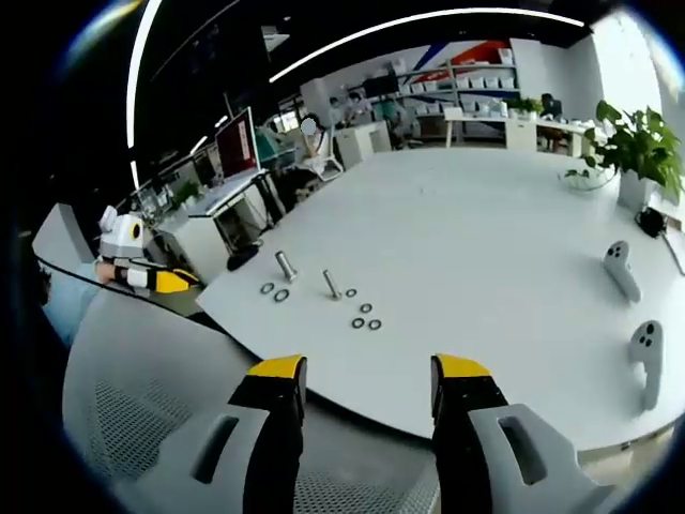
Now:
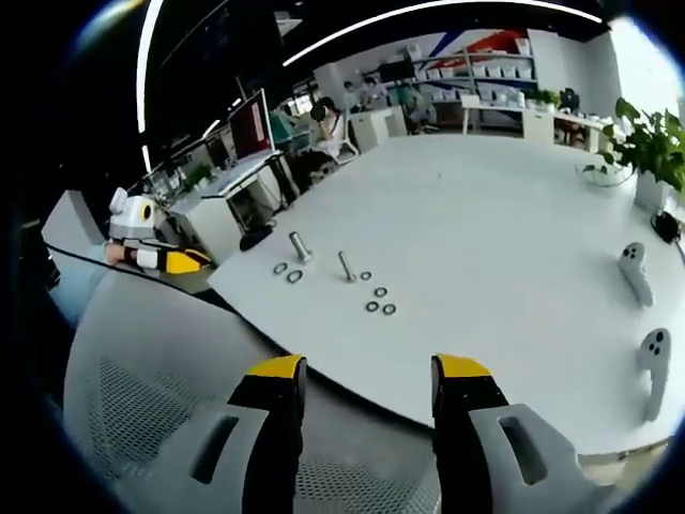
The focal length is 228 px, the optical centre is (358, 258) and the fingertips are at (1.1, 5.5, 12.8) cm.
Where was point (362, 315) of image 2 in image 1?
[348, 332]
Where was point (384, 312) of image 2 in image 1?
[370, 328]
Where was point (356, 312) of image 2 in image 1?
[343, 329]
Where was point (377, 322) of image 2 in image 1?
[363, 338]
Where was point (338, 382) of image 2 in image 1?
[329, 399]
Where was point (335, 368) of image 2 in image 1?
[325, 385]
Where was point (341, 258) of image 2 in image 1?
[327, 276]
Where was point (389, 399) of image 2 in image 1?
[380, 413]
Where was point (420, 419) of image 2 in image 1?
[411, 430]
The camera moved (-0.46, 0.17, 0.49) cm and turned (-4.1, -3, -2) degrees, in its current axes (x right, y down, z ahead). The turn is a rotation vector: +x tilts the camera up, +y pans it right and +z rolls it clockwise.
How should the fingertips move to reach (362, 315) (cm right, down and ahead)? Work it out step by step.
In image 1: (348, 332)
Lens distortion: small
With the camera's turn undone = (348, 332) rotated by (4.1, 3, 2) degrees = (358, 314)
Disparity in x = 358 − 362 = -4 px, too small to triangulate
Depth ≈ 32.1 cm
Right of the camera ≈ 0.5 cm
Down from the camera ≈ 8.2 cm
From the fingertips = (right, down, depth) − fingertips = (0.5, 8.2, 32.1) − (1.1, 5.5, 12.8) = (-0.6, 2.7, 19.3) cm
Between the fingers? no
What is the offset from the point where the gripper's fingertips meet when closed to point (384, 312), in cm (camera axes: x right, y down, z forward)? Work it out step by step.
In image 1: (370, 328)
Lens distortion: small
With the camera's turn undone = (370, 328) rotated by (4.1, 3, 2) degrees = (380, 311)
Disparity in x = 380 − 384 = -4 px, too small to triangulate
Depth ≈ 31.4 cm
Right of the camera ≈ 3.6 cm
Down from the camera ≈ 7.7 cm
From the fingertips = (right, down, depth) − fingertips = (3.6, 7.7, 31.4) − (1.1, 5.5, 12.8) = (2.5, 2.2, 18.6) cm
Between the fingers? no
